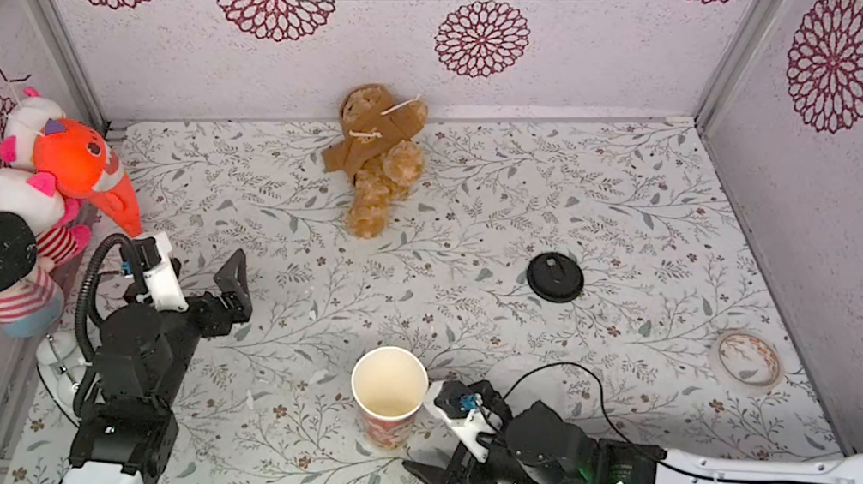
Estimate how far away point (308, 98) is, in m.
1.244
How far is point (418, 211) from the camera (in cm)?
111.0
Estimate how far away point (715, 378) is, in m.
0.913
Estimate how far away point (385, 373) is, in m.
0.752
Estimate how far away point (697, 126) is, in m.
1.266
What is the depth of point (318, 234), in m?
1.077
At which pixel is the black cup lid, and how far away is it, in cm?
(554, 277), 100.7 cm
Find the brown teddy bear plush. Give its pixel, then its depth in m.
(377, 144), 1.091 m
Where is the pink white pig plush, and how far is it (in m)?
(15, 187), 0.858 m
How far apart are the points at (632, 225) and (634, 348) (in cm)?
23.3
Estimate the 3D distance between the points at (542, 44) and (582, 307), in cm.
47.8
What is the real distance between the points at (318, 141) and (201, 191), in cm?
23.6
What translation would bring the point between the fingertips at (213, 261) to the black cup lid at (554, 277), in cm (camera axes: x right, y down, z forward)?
48.8, 4.9, 20.1
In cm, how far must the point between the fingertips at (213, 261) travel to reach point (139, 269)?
15.3
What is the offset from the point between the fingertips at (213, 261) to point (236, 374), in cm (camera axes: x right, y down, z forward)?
0.5, 17.6, 11.1
